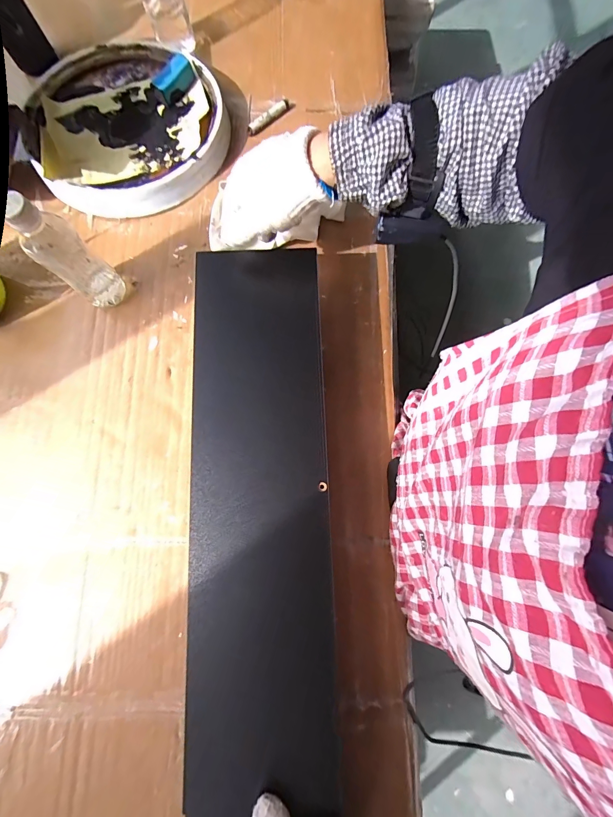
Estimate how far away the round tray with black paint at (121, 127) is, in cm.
52.7
